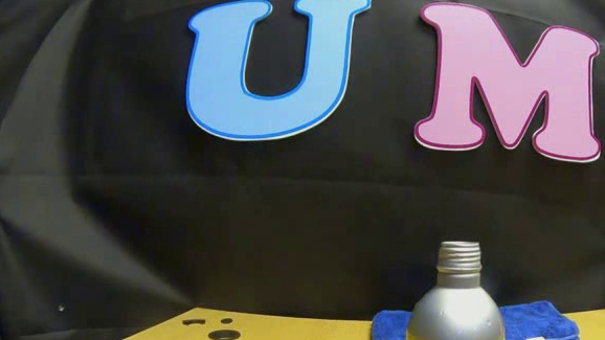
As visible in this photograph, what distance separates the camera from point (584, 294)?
414 millimetres

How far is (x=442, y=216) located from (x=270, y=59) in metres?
0.39

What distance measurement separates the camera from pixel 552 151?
426 millimetres

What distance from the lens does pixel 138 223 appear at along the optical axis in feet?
1.82

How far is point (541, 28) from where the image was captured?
0.44m

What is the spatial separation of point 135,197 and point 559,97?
75.1cm

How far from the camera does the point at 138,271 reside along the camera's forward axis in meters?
0.55

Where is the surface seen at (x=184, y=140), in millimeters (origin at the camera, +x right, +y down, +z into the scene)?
(-201, -62, 543)

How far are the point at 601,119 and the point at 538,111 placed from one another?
0.14m

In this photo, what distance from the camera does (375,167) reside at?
481 mm

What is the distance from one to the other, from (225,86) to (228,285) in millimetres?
368

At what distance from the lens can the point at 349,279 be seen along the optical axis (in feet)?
1.62

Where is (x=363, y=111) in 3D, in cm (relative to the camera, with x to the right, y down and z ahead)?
(8.5, -10.0, 48.5)

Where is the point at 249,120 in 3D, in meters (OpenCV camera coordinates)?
(-0.084, -0.087, 0.512)

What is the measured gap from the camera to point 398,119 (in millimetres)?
475

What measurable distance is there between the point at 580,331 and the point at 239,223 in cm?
59.4

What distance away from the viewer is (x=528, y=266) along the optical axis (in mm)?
440

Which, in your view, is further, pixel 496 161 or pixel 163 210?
pixel 163 210

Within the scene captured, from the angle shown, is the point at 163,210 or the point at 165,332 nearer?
the point at 165,332

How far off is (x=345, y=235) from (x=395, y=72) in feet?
0.96
